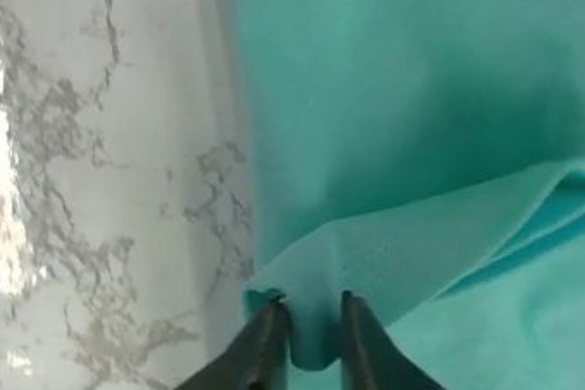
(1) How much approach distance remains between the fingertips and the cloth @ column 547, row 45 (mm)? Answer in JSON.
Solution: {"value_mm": 69}
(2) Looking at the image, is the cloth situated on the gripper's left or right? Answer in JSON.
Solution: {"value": "right"}
